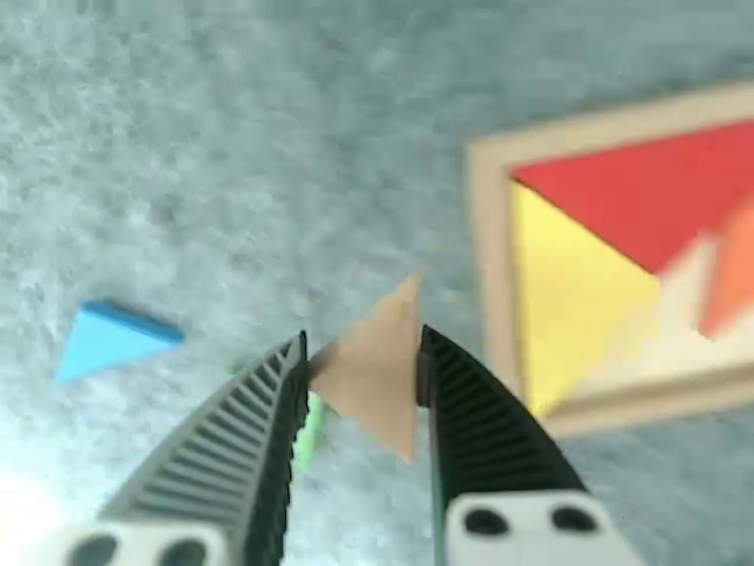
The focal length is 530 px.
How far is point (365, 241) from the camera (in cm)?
17.6
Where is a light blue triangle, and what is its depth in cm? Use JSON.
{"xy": [112, 337], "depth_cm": 18.5}
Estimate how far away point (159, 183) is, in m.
0.168
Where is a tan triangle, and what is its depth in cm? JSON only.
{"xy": [377, 367], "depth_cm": 10.9}
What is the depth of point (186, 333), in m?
0.193
